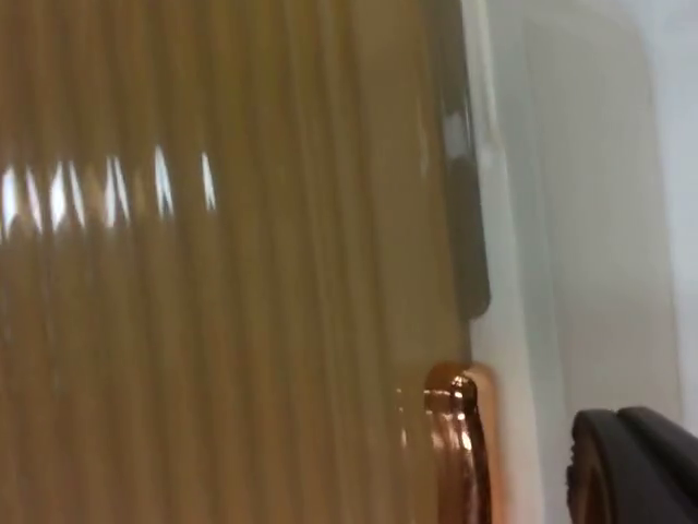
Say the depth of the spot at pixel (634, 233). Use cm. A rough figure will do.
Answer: 23 centimetres
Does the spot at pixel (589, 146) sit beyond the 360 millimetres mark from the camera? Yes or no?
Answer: No
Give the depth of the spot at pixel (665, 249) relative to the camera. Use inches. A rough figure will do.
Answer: 9 inches
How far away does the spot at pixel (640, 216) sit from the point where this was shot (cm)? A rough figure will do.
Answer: 23 centimetres
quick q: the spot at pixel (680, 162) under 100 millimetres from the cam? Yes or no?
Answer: No
